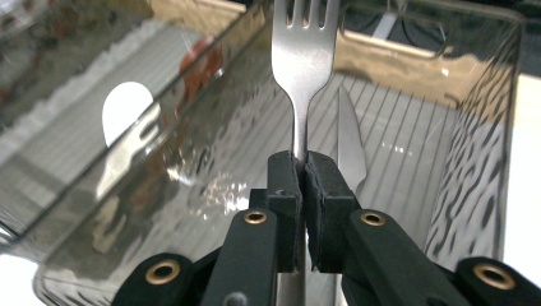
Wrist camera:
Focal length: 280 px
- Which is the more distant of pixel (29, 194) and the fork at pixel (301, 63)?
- pixel (29, 194)
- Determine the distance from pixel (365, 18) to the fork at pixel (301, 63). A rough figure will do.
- 18 cm
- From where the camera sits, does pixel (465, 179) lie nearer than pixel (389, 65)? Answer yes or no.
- yes
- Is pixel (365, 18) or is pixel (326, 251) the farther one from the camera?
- pixel (365, 18)
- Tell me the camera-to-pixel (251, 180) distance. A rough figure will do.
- 21 cm
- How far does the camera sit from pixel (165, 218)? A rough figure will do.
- 18 cm
